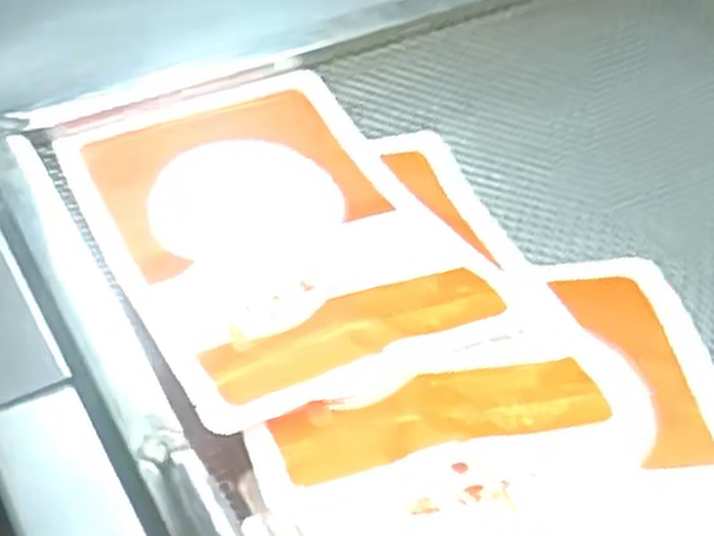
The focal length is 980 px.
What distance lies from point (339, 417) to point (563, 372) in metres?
0.105

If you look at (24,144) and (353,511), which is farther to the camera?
(24,144)

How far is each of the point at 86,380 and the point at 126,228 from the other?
4.72 inches

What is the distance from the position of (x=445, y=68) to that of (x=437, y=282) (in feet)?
0.709

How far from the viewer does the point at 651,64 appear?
0.683 m

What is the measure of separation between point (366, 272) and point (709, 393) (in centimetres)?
17.0

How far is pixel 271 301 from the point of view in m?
0.473

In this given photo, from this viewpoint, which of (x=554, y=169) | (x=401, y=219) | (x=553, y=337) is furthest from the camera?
(x=554, y=169)

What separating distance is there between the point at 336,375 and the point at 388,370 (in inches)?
0.93

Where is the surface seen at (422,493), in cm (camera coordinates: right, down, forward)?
(2.7, 9.3, 40.0)

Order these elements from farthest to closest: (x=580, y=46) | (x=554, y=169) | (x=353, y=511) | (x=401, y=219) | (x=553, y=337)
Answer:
(x=580, y=46) > (x=554, y=169) > (x=401, y=219) > (x=553, y=337) > (x=353, y=511)

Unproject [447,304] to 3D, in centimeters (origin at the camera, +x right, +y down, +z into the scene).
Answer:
(4.2, 1.8, 46.4)

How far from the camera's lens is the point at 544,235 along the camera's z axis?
0.573m

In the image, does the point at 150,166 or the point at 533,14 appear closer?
the point at 150,166

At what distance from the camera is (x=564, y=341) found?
46.6cm

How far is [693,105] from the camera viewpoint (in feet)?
2.200

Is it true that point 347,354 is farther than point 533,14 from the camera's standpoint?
No

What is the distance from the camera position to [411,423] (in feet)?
1.342

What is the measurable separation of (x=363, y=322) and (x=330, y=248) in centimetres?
7.2

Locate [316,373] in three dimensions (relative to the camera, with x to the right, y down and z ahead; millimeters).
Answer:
(-17, 46, 425)

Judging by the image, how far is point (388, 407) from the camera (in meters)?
0.419

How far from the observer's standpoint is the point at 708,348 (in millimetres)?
516

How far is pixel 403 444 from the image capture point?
0.400 m
